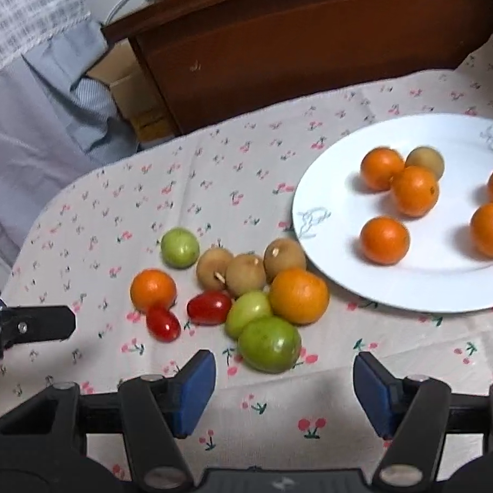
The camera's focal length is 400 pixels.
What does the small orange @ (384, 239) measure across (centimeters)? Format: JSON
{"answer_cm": 3.0}
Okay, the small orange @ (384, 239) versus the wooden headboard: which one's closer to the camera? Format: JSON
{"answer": "small orange"}
